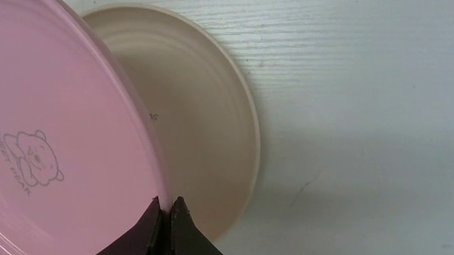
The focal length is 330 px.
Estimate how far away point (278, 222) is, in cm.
25.4
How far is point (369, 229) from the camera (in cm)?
23.7
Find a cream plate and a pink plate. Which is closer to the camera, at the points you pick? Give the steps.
Cream plate: pixel (209, 104), depth ≈ 25.0 cm
Pink plate: pixel (14, 129), depth ≈ 18.3 cm
Comparison: 18.3 < 25.0
Closer to the camera: pink plate
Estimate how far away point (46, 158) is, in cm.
18.2
